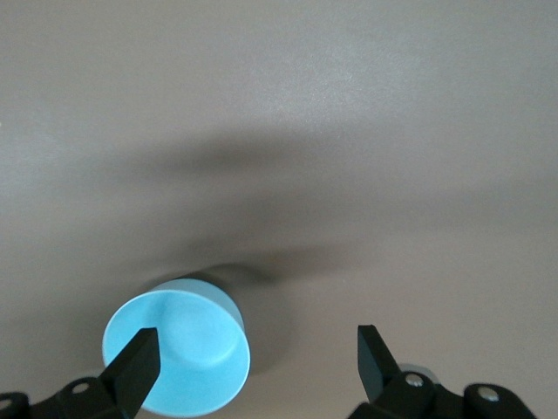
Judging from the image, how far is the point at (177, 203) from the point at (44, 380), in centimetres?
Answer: 23.9 cm.
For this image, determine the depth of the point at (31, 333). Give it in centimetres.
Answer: 32.5 cm.
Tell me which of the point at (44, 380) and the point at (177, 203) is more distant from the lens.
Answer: The point at (44, 380).
